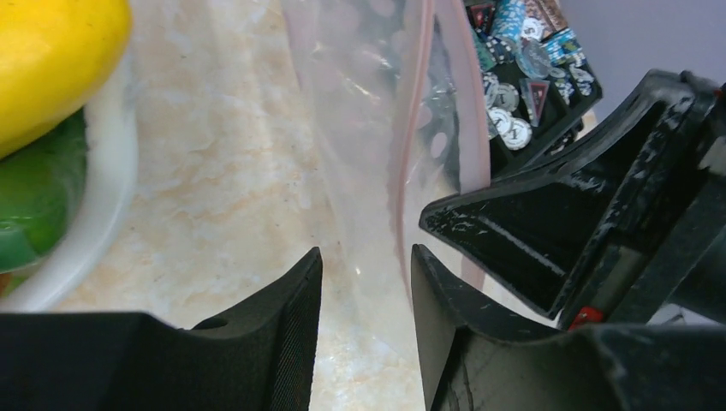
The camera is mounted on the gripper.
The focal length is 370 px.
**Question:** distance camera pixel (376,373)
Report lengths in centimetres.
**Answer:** Somewhere near 36.5 cm.

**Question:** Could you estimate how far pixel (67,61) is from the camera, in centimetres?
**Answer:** Its depth is about 13.1 cm.

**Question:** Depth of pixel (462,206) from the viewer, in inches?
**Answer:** Looks like 7.1 in.

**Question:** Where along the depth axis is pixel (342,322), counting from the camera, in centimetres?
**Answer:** That's 36.0 cm.

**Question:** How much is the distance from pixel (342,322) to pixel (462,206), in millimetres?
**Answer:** 223 mm

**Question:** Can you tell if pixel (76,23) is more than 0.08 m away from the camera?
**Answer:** yes

